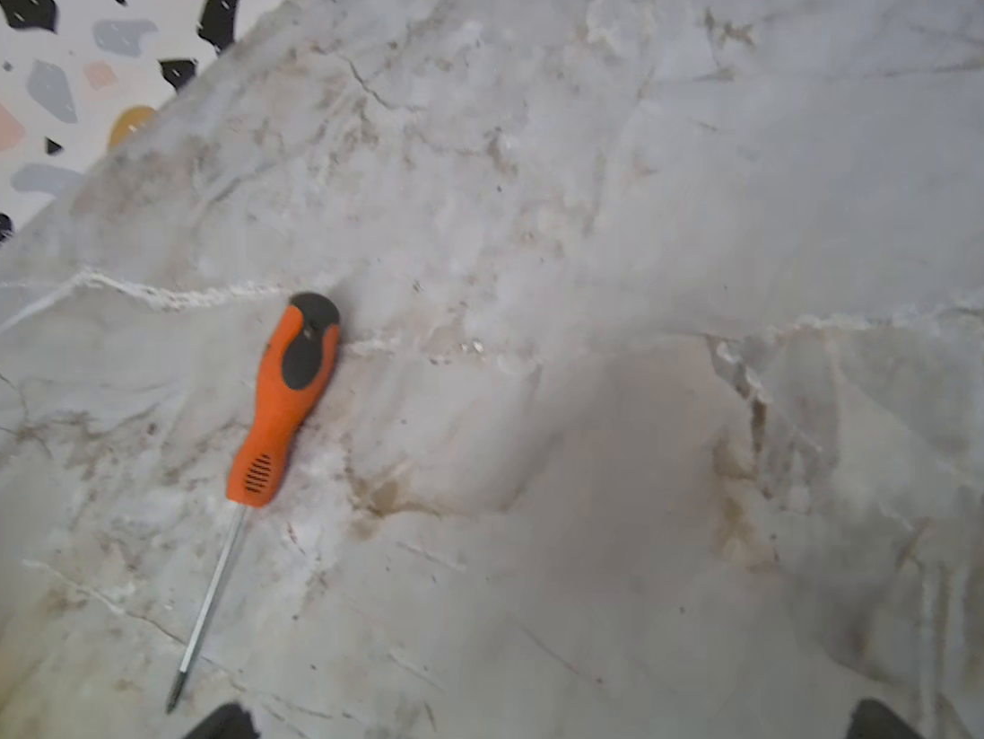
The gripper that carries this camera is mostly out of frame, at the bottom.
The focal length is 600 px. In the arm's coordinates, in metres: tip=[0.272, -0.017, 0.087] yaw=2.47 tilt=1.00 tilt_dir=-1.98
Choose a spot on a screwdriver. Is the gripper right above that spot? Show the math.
Screwdriver: at (297, 362)
Going straight down, the gripper lands at: (667, 735)
Offset right in the picture: about -0.135 m
Offset up in the picture: about 0.122 m
Picture right, in the arm's axes = (cos(yaw), sin(yaw)) = (cos(2.47), sin(2.47)) = (-0.783, 0.622)
Picture up, in the arm's axes = (-sin(yaw), cos(yaw)) = (-0.622, -0.783)
Move = offset right * picture right + offset up * picture up = -0.135 * (-0.783, 0.622) + 0.122 * (-0.622, -0.783) = (0.030, -0.179) m
New position = tip + move = (0.272, -0.017) + (0.030, -0.179) = (0.302, -0.196) m
Distance to move = sqrt(0.030^2 + (-0.179)^2) = 0.181 m
Lined up (within 0.02 m)? 0.181 >= 0.02, so no
